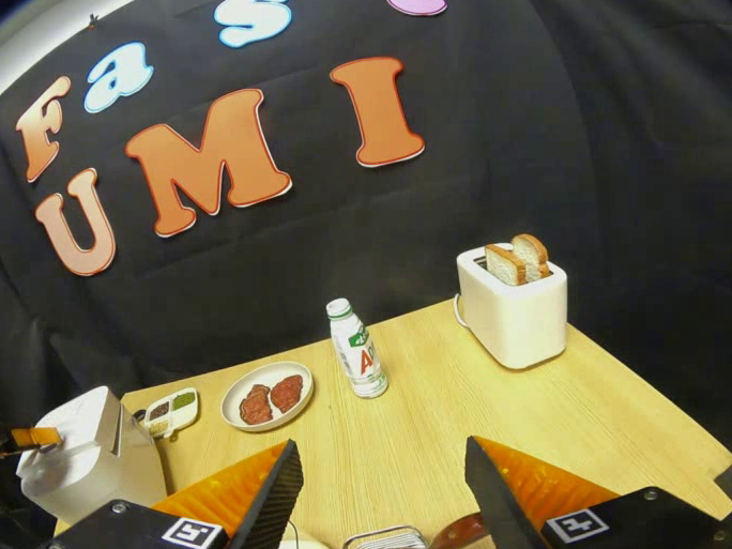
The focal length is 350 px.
Taking pixel (450, 414) as the closer one, how much farther is pixel (115, 369)? (Unit: centimetres)
Answer: about 44.1 cm
Give me the depth of pixel (332, 252). (Unit: centimetres)
Answer: about 81.1 cm
How much further from the camera does pixel (420, 171) appear to be than pixel (350, 466)? (Unit: centimetres)
Answer: about 35.8 cm
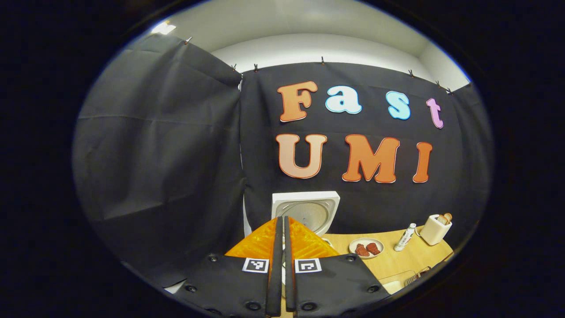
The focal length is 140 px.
Give me the depth of pixel (308, 209). (Unit: centimetres)
Answer: about 42.5 cm
How much further from the camera does pixel (289, 87) appear to be than pixel (392, 124)? (Unit: centimetres)
Answer: about 20.6 cm
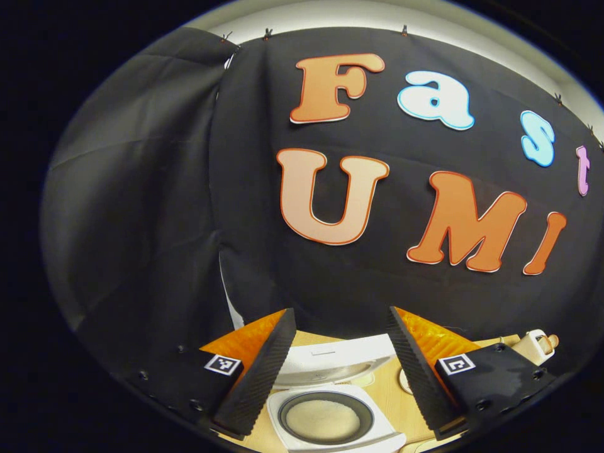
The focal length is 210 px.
Give me the depth of pixel (206, 210). (Unit: centimetres)
Answer: about 67.6 cm
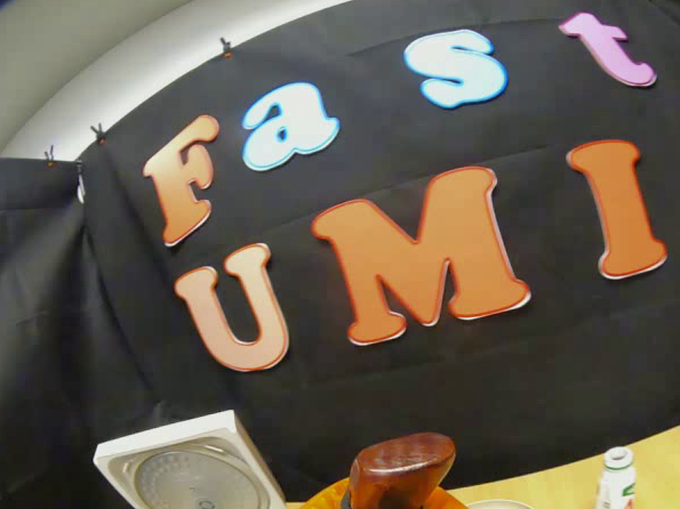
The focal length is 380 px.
Give me the depth of pixel (472, 156). (Unit: centimetres)
Answer: about 64.7 cm
